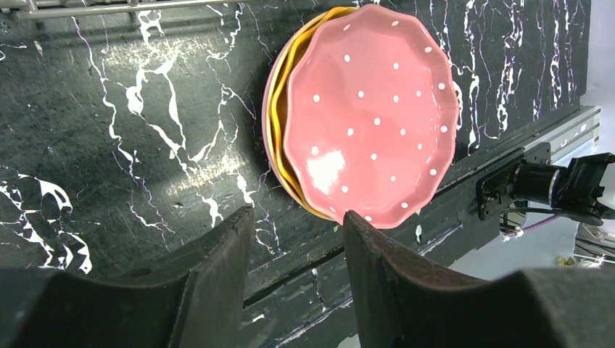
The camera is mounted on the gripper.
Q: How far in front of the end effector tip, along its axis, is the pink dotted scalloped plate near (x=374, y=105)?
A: 154 millimeters
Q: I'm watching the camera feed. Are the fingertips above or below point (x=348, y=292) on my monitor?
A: Above
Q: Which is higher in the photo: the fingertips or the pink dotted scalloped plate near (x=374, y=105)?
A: The pink dotted scalloped plate near (x=374, y=105)
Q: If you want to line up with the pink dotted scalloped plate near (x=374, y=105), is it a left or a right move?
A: Right
